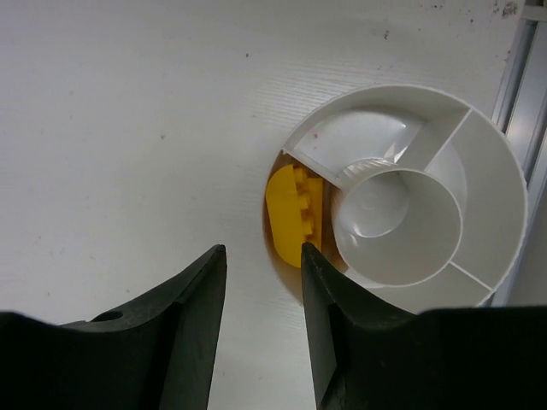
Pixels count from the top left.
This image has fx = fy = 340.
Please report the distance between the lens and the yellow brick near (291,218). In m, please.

About 0.202 m from the camera.

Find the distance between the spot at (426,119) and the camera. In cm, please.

It's roughly 23.5 cm from the lens.

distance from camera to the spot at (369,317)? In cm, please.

Around 7.1 cm.

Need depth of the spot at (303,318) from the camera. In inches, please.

Estimated at 12.2 in.

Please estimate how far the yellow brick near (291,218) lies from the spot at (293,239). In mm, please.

About 13 mm.

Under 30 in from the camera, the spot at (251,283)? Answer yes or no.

Yes

